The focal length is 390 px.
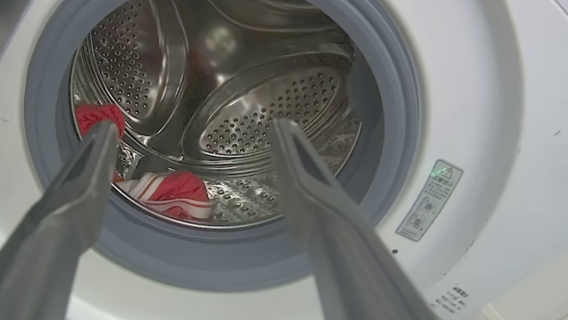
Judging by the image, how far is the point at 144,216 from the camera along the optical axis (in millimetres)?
463

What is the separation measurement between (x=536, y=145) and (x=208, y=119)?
52.2 cm

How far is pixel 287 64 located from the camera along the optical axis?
713mm

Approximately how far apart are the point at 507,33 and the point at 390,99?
0.298 ft

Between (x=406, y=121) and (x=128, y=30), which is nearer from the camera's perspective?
(x=406, y=121)

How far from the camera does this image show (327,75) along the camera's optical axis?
0.744 metres

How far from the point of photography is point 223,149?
2.567ft

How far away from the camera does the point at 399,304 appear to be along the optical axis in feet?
0.223

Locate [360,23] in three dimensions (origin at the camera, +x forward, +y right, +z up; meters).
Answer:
(0.302, 0.057, 0.102)

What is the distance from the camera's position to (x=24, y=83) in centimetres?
29.7

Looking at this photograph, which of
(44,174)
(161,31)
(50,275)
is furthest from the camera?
(161,31)

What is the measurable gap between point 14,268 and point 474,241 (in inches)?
15.67

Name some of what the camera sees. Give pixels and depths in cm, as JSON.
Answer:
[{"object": "striped garment", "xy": [172, 193], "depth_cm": 53.7}]

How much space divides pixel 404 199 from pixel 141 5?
51.3cm

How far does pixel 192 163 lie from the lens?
782mm

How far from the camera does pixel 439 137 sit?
36.3cm

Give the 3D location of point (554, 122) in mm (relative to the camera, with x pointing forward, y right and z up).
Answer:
(345, 206, 31)

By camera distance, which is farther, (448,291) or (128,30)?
(128,30)
